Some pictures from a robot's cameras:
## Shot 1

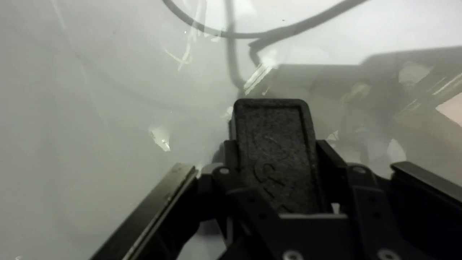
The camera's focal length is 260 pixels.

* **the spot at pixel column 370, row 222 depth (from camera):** 3.3in
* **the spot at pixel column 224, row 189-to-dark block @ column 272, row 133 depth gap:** 2.2in
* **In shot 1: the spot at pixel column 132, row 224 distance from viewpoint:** 3.5in
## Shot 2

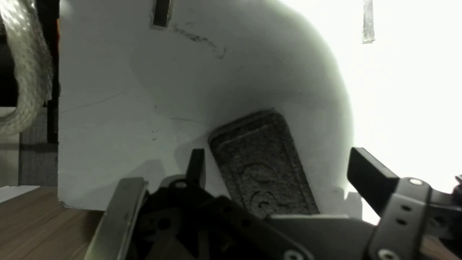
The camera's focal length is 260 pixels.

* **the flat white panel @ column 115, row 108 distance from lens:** 7.5in
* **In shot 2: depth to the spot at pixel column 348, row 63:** 7.4in
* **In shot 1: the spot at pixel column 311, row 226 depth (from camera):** 3.6in
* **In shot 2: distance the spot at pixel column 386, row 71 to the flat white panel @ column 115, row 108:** 7.6in
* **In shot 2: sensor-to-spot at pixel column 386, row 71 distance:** 7.4in
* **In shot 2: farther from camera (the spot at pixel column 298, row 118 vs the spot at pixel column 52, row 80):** the spot at pixel column 52, row 80
